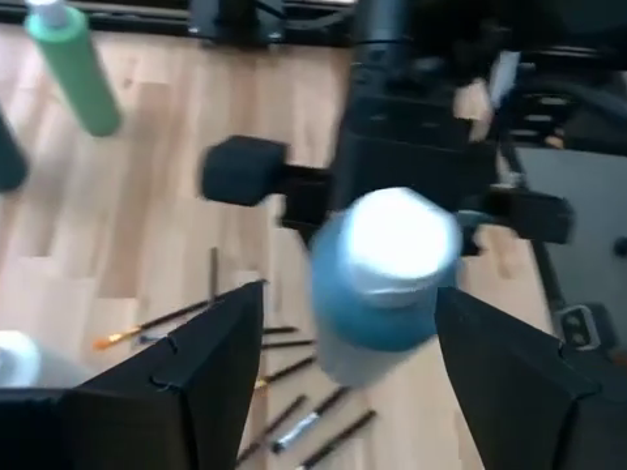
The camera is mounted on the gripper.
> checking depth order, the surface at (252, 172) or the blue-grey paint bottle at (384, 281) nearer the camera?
The blue-grey paint bottle at (384, 281)
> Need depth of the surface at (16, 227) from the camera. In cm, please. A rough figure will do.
About 44 cm
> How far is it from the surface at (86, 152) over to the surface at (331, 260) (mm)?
About 472 mm
